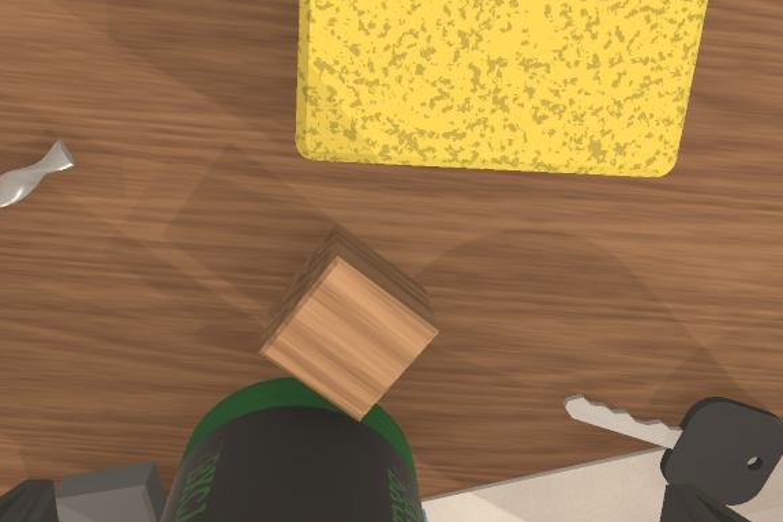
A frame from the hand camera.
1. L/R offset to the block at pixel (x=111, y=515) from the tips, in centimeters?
Maybe 6.0 centimeters left.
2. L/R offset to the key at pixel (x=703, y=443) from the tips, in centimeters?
Maybe 8.8 centimeters right.
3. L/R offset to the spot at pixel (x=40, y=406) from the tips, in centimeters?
Maybe 7.9 centimeters left.
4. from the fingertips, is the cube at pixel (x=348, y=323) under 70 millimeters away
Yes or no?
Yes
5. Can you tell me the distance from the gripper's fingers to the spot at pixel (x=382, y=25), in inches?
I estimate 3.3 inches.
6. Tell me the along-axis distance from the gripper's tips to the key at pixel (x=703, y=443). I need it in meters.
Something like 0.067 meters.
